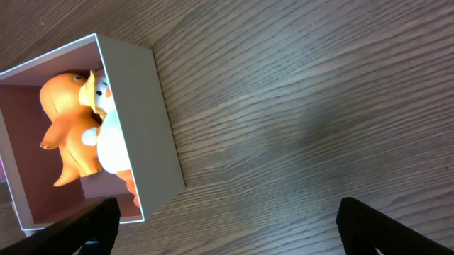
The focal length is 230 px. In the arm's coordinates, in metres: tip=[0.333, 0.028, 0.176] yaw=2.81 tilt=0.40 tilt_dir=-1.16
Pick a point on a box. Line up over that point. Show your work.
Box: at (46, 202)
Going straight down, the gripper lands at: (269, 135)
Gap right in the picture ≈ -0.284 m
Gap up in the picture ≈ -0.097 m
Picture right, in the arm's axes = (cos(yaw), sin(yaw)) = (cos(2.81), sin(2.81)) = (-0.946, 0.326)
Picture up, in the arm's axes = (-sin(yaw), cos(yaw)) = (-0.326, -0.946)
Move = gap right · picture right + gap up · picture up = -0.284 · (-0.946, 0.326) + (-0.097) · (-0.326, -0.946) = (0.300, -0.001) m
Goal = tip + move = (0.333, 0.028) + (0.300, -0.001) = (0.633, 0.027) m
Length of the move = √(0.300² + (-0.001)²) = 0.300 m
Already lined up (within 0.02 m)? 0.300 ≥ 0.02, so no
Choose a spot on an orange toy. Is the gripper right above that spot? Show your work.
Orange toy: at (69, 114)
Going straight down, the gripper lands at: (269, 135)
Gap right in the picture ≈ -0.245 m
Gap up in the picture ≈ 0.023 m
Picture right, in the arm's axes = (cos(yaw), sin(yaw)) = (cos(2.81), sin(2.81)) = (-0.946, 0.326)
Picture up, in the arm's axes = (-sin(yaw), cos(yaw)) = (-0.326, -0.946)
Move = gap right · picture right + gap up · picture up = -0.245 · (-0.946, 0.326) + 0.023 · (-0.326, -0.946) = (0.224, -0.102) m
Goal = tip + move = (0.333, 0.028) + (0.224, -0.102) = (0.557, -0.074) m
Length of the move = √(0.224² + (-0.102)²) = 0.246 m
Lined up (within 0.02 m)? 0.246 ≥ 0.02, so no
